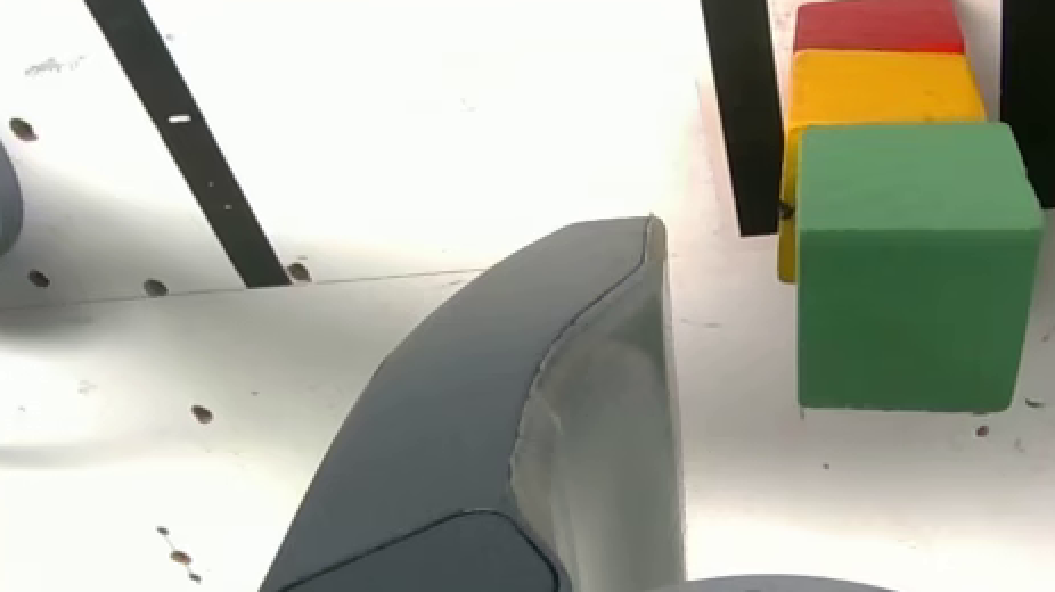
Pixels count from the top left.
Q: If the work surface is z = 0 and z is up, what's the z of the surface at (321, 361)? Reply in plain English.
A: It's 0 millimeters up.
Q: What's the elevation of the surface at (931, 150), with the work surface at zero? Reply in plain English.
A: Its height is 99 millimeters.
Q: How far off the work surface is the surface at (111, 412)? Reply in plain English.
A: Its height is 0 millimeters.
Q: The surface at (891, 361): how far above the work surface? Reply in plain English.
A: Its height is 127 millimeters.
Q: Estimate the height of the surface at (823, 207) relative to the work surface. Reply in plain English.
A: It's 118 millimeters up.
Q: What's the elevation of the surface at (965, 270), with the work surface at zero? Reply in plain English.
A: Its height is 126 millimeters.
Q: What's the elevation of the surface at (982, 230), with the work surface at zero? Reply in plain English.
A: It's 126 millimeters up.
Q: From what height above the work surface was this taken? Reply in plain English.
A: The camera is at 248 millimeters.
